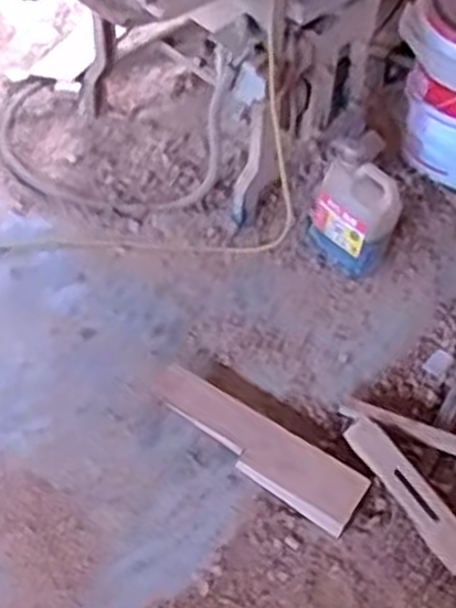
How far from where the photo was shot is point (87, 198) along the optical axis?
2096 mm

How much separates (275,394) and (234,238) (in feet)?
1.346

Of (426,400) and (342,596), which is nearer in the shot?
(342,596)

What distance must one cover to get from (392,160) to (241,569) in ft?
3.840

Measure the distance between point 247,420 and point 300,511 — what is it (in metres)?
0.198

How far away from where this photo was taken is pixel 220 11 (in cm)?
224.1

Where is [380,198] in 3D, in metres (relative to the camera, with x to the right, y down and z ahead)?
(0.304, -0.205, 1.791)

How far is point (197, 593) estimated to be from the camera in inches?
58.26

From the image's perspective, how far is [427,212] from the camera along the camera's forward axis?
2.029 meters

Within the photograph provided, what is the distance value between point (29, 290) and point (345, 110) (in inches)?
31.61

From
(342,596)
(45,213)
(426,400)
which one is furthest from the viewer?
(45,213)

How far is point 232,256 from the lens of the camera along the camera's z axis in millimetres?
1933

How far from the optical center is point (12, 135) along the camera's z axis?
219.9 centimetres

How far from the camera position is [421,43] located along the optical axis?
1.941 m

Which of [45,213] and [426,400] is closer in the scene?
[426,400]

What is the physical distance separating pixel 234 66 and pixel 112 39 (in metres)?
0.545

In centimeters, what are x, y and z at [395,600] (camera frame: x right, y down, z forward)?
(30.0, 52.8, 150.2)

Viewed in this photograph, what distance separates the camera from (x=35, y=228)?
203.2 centimetres

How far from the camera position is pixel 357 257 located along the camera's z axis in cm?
186.3

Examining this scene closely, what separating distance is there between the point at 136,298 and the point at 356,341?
0.465 m

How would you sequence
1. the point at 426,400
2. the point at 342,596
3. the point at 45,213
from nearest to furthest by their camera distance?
the point at 342,596
the point at 426,400
the point at 45,213

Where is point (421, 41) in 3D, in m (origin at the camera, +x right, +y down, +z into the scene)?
(0.407, -0.541, 1.939)
